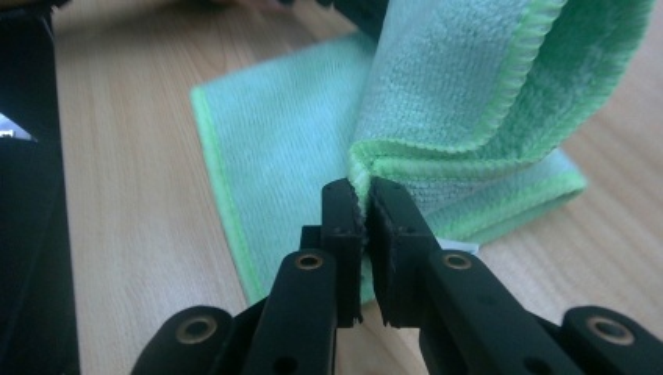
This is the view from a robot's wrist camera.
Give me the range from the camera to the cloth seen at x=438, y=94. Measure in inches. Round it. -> 4
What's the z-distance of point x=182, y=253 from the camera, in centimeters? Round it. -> 15
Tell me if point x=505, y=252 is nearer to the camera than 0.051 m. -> no
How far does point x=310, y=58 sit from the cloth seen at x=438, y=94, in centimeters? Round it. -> 9
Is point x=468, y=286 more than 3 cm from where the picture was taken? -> yes
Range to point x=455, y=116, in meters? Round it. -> 0.09
